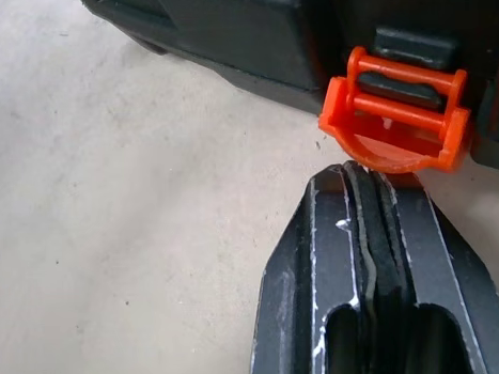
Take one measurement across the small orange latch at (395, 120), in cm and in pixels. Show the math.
Actual span ≈ 2.0 cm
Edges: (384, 172), (408, 65)
Span in pixels = √((408 - 384)² + (172 - 65)²) = 110 px
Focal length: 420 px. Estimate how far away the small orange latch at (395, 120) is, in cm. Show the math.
Distance = focal length · actual span / span in pixels = 420 · 2.0 / 110 = 7.6 cm
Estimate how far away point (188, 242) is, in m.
0.119
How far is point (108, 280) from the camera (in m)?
0.121
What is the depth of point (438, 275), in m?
0.062
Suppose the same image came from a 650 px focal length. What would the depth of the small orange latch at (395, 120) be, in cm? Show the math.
Distance = focal length · actual span / span in pixels = 650 · 2.0 / 110 = 11.8 cm
